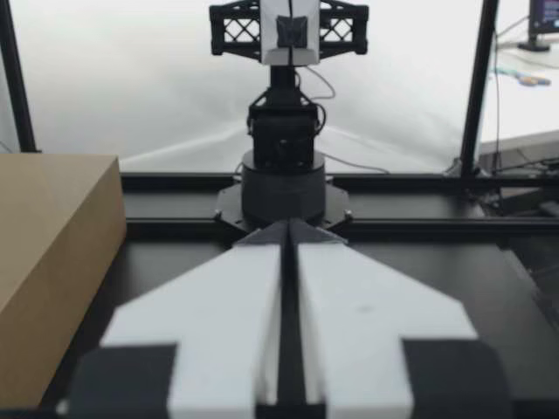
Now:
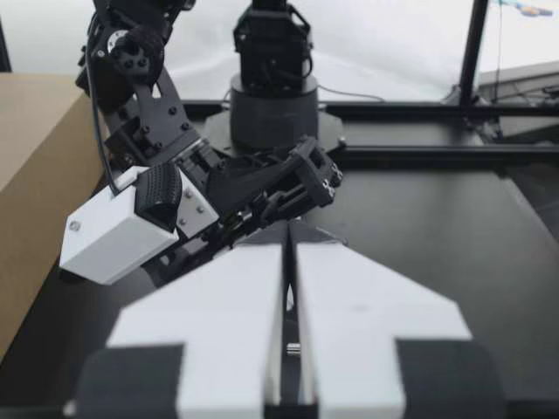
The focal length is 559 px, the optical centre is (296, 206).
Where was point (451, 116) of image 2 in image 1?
[453, 188]
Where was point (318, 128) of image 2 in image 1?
[325, 201]
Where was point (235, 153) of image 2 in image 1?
[246, 226]
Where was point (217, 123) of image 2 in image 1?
[229, 196]
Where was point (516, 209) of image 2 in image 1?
[517, 282]
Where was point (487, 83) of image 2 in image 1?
[488, 153]
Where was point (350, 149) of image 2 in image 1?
[356, 222]
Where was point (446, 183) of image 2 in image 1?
[449, 256]
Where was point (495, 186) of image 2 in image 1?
[496, 257]
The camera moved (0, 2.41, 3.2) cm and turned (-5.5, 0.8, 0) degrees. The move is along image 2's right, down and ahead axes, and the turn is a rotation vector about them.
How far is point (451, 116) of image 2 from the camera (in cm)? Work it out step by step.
In image 1: (453, 188)
Lens distortion: small
Corrected for the turn = (453, 188) rotated by (5.5, -0.8, 0) degrees = (446, 134)
Parallax in y = 134 − 116 = 18 px
Pixels from centre = 134 − 206 = -72 px
Depth = (focal length × move down − pixels from centre × move ahead) ÷ parallax = (559 × 2.41 − (-72) × 3.2) ÷ 18 = (1347.19 − (-230.4)) ÷ 18 = 1577.59 ÷ 18 = 87.6 cm
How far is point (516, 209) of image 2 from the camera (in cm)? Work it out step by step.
In image 1: (517, 282)
Lens distortion: small
Corrected for the turn = (517, 282) rotated by (5.5, -0.8, 0) degrees = (506, 228)
Parallax in y = 228 − 209 = 19 px
Pixels from centre = 228 − 206 = 22 px
Depth = (focal length × move down − pixels from centre × move ahead) ÷ parallax = (559 × 2.41 − 22 × 3.2) ÷ 19 = (1347.19 − 70.4) ÷ 19 = 1276.79 ÷ 19 = 67.2 cm
